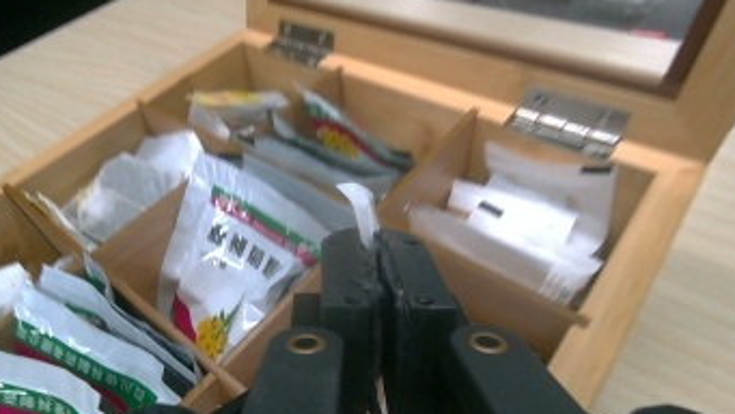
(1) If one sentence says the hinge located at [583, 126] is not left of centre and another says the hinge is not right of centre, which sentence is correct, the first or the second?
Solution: The first
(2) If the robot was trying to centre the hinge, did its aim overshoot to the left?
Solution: Yes
